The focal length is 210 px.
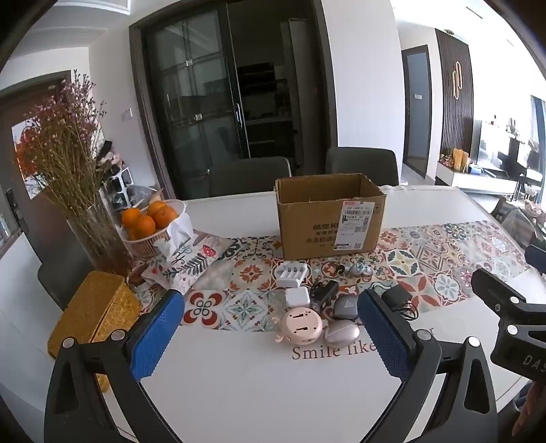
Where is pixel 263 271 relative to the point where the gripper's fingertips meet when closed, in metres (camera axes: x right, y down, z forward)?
(-0.016, 0.058, 0.348)

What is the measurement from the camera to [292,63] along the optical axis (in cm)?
129.8

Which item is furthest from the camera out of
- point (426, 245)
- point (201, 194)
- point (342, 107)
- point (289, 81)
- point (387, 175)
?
point (201, 194)

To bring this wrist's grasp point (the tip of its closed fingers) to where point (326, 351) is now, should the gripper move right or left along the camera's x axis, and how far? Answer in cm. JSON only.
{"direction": "right", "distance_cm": 9.5}

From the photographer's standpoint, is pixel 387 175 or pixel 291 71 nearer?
pixel 387 175

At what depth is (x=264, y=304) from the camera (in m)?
0.41

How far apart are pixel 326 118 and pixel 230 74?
831 mm

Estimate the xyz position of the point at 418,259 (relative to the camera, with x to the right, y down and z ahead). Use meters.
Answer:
(0.372, 0.070, 0.432)

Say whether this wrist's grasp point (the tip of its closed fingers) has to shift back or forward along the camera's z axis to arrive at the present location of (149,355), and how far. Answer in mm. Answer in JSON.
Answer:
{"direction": "back", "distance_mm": 65}

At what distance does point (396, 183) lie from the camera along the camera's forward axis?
0.90m

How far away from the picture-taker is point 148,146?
1.51 metres

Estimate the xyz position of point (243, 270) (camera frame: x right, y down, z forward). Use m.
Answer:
(-0.065, 0.093, 0.495)

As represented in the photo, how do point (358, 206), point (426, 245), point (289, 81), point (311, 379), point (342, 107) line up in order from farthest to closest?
point (289, 81) → point (342, 107) → point (426, 245) → point (358, 206) → point (311, 379)

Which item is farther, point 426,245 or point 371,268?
point 426,245

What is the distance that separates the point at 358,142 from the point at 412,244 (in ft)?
4.10

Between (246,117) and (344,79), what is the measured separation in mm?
905

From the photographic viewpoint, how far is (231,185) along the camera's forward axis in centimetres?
89.2

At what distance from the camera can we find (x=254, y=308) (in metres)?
0.40

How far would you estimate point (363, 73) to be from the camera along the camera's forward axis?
110.5 centimetres

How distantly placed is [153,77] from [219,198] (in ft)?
4.84

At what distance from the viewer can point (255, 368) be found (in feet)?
0.97

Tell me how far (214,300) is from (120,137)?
6.354ft

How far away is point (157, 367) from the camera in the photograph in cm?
29.5

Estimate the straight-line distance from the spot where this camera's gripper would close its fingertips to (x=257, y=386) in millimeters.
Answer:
255

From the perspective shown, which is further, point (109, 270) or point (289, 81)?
point (289, 81)

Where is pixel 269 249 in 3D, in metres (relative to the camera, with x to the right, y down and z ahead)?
(-0.003, 0.047, 0.544)

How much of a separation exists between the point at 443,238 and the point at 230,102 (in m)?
1.63
